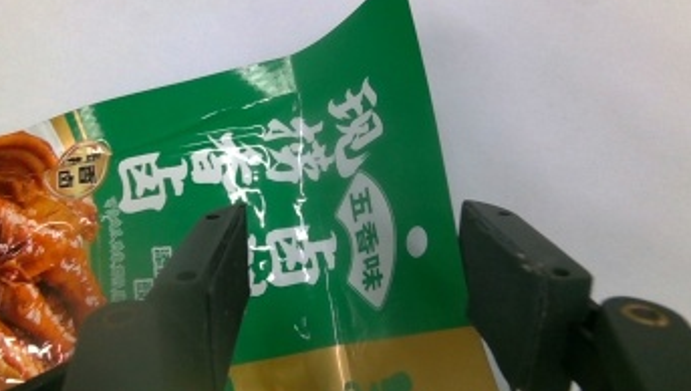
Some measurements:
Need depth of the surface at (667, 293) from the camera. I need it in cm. 13.9 cm
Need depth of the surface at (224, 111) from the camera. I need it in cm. 15.9 cm
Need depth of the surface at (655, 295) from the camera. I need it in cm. 13.9 cm
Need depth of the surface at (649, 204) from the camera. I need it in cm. 14.8 cm
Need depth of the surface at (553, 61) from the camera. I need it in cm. 16.7 cm
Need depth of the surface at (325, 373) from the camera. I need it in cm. 13.6 cm
